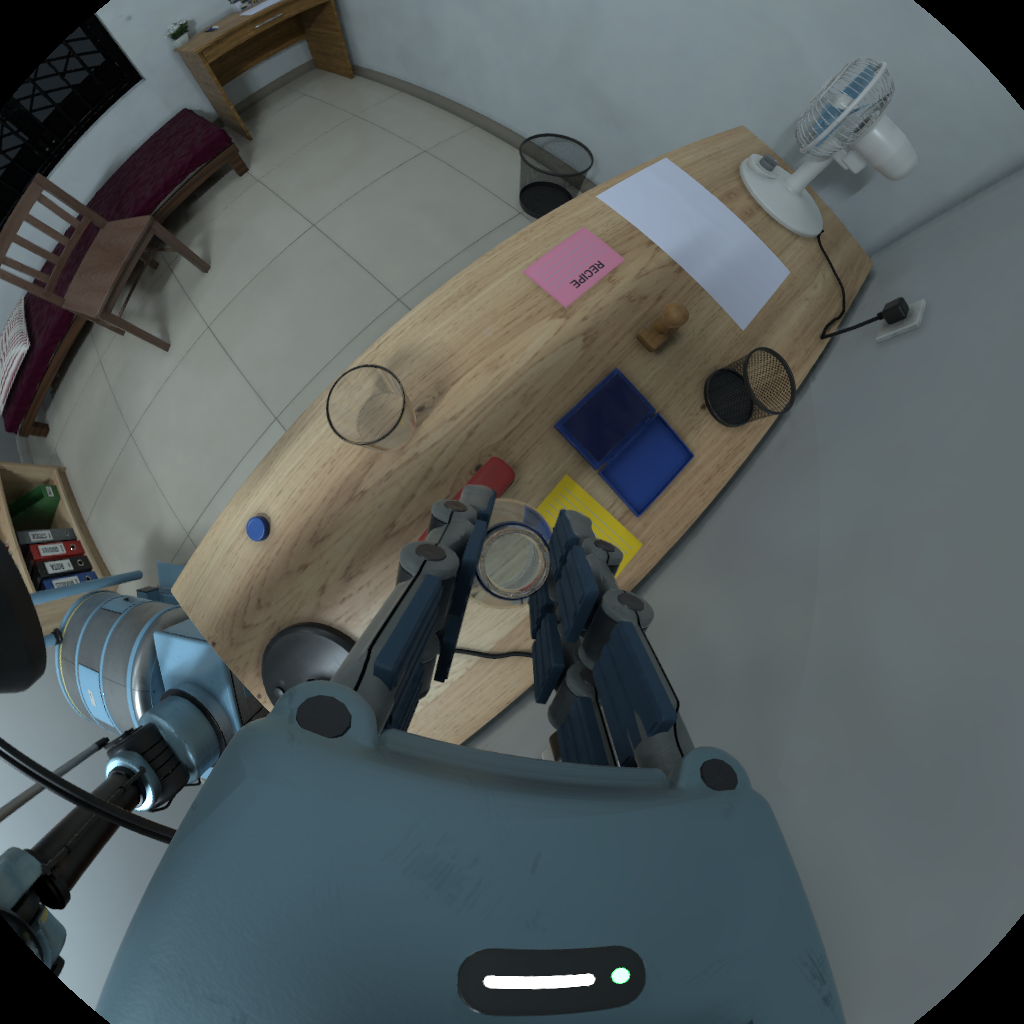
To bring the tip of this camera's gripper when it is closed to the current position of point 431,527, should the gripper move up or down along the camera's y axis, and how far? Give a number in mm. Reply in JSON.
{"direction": "up", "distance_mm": 18}

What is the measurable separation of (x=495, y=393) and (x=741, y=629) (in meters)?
0.353

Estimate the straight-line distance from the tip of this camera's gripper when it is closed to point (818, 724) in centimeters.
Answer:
19.5

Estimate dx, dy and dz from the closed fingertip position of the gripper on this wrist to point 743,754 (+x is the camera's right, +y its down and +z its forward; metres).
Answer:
(0.139, 0.123, 0.028)

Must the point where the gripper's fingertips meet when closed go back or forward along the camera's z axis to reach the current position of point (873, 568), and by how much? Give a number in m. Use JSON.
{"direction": "forward", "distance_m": 0.039}

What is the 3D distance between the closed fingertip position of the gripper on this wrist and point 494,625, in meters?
0.320

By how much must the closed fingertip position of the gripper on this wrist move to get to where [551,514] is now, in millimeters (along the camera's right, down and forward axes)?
(45, -20, 299)

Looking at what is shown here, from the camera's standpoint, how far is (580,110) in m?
0.845

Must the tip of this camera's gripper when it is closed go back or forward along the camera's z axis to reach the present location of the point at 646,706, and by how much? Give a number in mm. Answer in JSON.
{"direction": "back", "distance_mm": 80}

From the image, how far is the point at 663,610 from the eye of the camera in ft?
1.273

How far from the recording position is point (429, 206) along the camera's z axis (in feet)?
3.934

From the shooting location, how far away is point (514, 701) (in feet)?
1.564

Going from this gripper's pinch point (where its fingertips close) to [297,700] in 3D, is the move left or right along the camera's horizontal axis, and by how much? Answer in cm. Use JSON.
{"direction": "left", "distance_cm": 3.0}

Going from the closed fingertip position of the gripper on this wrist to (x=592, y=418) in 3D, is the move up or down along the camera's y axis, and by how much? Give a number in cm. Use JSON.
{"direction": "up", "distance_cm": 13.0}

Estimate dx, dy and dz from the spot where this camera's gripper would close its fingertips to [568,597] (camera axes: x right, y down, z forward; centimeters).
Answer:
(1.7, 0.2, -3.3)

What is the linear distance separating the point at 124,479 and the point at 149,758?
1.438 metres

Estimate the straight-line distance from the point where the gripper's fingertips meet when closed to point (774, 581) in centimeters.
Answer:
25.7

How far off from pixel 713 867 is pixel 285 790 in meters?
0.053

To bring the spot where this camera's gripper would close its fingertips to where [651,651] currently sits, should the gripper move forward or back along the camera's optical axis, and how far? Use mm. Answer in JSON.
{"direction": "back", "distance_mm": 66}

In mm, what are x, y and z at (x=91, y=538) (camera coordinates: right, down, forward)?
(-2028, 128, 1101)
